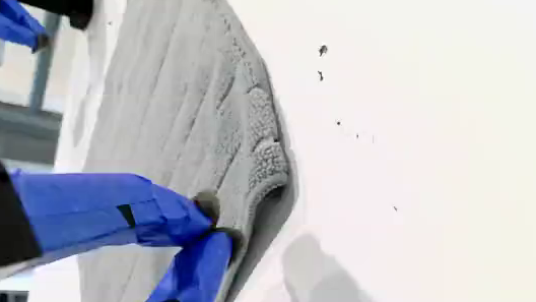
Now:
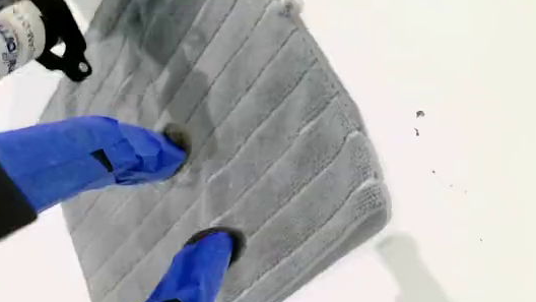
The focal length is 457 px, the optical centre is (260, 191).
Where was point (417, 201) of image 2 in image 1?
[323, 160]
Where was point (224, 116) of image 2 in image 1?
[170, 127]
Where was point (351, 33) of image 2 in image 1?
out of view
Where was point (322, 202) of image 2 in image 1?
[236, 195]
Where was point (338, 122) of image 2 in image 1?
[242, 87]
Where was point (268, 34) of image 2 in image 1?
[198, 23]
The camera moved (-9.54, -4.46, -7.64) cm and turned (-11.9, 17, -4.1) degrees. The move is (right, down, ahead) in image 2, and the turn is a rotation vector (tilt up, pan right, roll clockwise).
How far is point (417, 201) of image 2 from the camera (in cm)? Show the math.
Same point in image 1: (323, 160)
Lens distortion: small
With the camera's turn undone = (323, 160) rotated by (11.9, -17, 4.1) degrees = (192, 61)
Parallax in x = 192 - 417 = -225 px
Pixels from centre = 192 - 260 = -68 px
Depth = (focal length * move right - pixels from centre * move ahead) / parallax = (457 * (-9.54) - (-68) * (-7.64)) / (-225) = (-4359.78 - 519.52) / (-225) = -4879.3 / (-225) = 21.7 cm
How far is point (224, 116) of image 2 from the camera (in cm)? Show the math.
Same point in image 1: (170, 127)
Lens distortion: small
With the camera's turn undone = (170, 127) rotated by (11.9, -17, 4.1) degrees = (14, -2)
Parallax in x = 14 - 224 = -210 px
Pixels from centre = 14 - 260 = -246 px
Depth = (focal length * move right - pixels from centre * move ahead) / parallax = (457 * (-9.54) - (-246) * (-7.64)) / (-210) = (-4359.78 - 1879.44) / (-210) = -6239.22 / (-210) = 29.7 cm
